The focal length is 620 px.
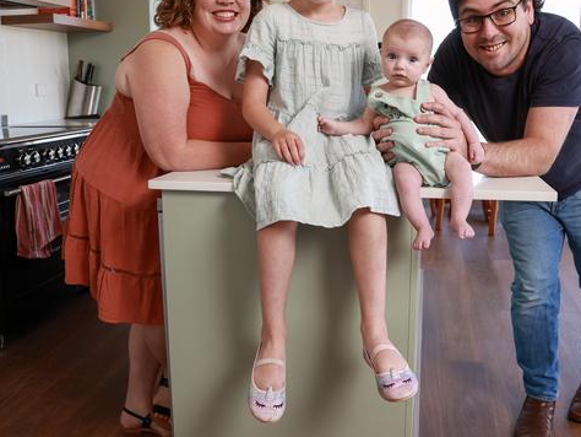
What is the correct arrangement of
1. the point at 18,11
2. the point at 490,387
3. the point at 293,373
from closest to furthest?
the point at 293,373 < the point at 490,387 < the point at 18,11

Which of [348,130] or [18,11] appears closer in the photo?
[348,130]

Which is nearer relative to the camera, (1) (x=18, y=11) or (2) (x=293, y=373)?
(2) (x=293, y=373)

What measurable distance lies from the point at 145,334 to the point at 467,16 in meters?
1.30

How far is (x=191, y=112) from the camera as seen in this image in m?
1.60

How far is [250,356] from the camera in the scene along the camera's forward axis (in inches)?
60.8

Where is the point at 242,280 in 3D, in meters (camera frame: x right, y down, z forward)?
(-0.11, 0.15, 1.49)

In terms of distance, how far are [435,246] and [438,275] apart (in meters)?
0.60

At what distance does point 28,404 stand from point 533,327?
1712 mm

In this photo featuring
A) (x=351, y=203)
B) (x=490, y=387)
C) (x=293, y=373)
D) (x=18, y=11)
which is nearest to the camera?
(x=351, y=203)

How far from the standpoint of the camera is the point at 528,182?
1.38 metres

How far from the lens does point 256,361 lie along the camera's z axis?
4.55 ft

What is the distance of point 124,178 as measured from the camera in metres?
1.68

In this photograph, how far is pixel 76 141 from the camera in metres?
3.09

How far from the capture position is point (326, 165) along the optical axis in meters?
1.36

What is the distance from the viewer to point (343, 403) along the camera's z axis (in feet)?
4.92

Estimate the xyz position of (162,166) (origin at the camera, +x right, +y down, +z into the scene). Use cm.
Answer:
(-32, -13, 155)

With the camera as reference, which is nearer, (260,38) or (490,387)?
(260,38)

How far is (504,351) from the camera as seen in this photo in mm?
2562

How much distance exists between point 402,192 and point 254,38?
0.50 meters

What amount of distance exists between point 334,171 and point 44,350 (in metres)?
1.85

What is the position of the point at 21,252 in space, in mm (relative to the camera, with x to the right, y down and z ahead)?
(-1120, 138, 2667)

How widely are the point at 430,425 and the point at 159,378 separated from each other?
911mm
